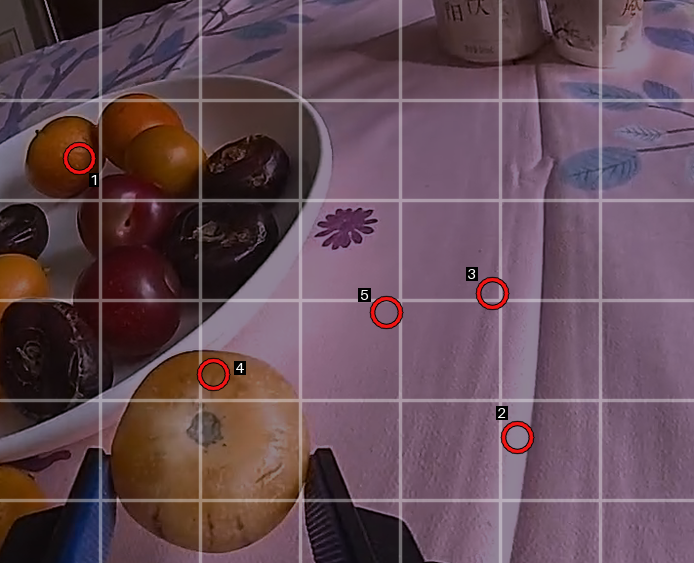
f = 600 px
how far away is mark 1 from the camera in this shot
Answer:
Around 11.2 inches.
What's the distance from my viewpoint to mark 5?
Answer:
Around 8.2 inches.
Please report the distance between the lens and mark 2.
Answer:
Around 6.4 inches.
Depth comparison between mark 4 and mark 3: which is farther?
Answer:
Mark 3.
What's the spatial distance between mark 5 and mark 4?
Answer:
Around 4.0 inches.
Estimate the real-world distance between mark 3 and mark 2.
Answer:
Around 2.3 inches.
